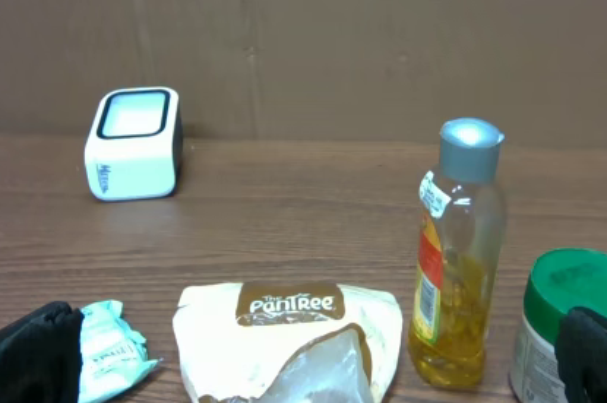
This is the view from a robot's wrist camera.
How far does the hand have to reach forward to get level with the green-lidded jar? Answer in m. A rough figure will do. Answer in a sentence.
The gripper's remaining advance to be level with the green-lidded jar is 0.13 m.
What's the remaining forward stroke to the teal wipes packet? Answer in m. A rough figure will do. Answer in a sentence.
Moving straight along its axis, the tool tip reaches the level of the teal wipes packet after 0.14 m.
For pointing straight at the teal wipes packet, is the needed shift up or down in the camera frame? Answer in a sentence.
To be aimed dead at the teal wipes packet, I should move in my camera view down.
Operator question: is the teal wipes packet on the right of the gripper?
nope
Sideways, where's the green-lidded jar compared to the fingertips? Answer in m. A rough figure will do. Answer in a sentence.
The horizontal offset in the image from the tool tip to the green-lidded jar is 0.13 m right.
